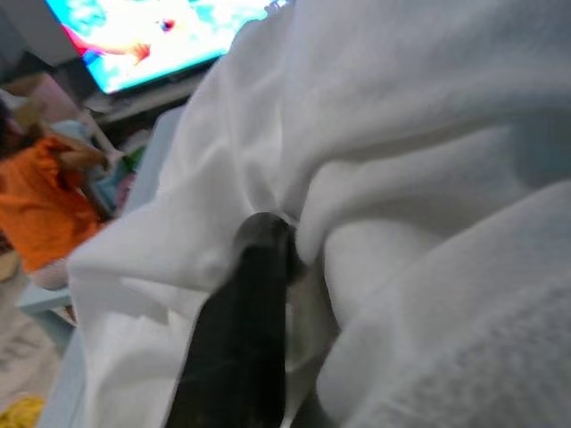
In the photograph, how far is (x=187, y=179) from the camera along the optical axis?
4.70 inches

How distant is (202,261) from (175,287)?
0.01m

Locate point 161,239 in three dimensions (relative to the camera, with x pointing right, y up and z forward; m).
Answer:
(-0.040, -0.008, 0.112)

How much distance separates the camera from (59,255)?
0.95 metres

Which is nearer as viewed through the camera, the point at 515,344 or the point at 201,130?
the point at 515,344

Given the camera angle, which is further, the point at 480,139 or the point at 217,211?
the point at 217,211

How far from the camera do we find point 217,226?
0.351ft

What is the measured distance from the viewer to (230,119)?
117mm

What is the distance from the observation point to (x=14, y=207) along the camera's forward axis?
0.91 meters

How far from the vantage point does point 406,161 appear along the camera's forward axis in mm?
65

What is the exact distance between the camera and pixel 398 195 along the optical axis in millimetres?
66

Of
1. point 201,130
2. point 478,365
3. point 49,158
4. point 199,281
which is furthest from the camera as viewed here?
point 49,158

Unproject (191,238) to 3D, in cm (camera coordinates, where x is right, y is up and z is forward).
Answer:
(-2.9, -0.8, 10.8)

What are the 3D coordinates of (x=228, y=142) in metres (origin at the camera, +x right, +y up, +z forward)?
(-0.019, 0.023, 0.117)

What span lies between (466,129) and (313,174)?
32mm

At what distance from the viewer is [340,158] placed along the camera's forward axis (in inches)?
2.89

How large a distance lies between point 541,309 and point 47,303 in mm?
1192

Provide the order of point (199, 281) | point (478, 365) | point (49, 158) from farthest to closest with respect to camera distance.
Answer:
point (49, 158) > point (199, 281) > point (478, 365)

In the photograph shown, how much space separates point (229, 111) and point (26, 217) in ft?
3.40

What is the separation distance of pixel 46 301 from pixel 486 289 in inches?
46.56

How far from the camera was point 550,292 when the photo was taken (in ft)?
0.20

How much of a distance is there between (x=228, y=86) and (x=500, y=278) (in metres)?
0.10
